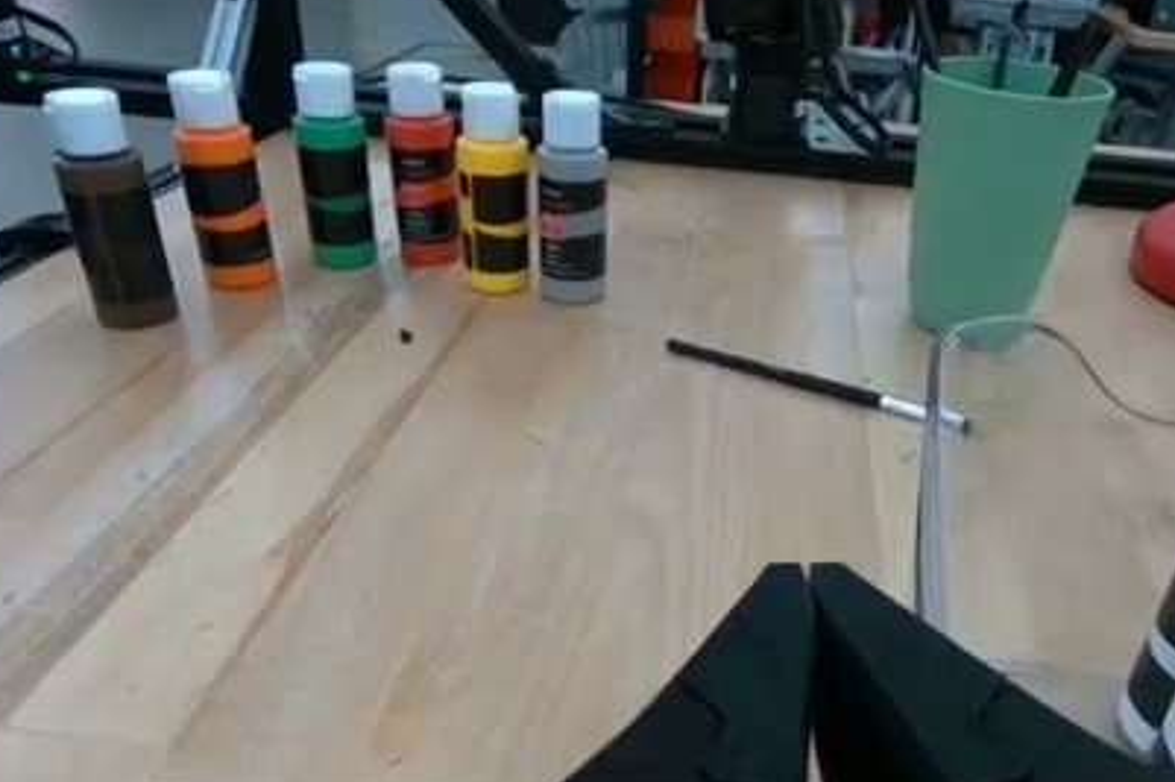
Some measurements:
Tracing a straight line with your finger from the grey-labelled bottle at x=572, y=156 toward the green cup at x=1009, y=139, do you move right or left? Right
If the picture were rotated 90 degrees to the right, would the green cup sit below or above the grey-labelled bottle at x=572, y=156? Below
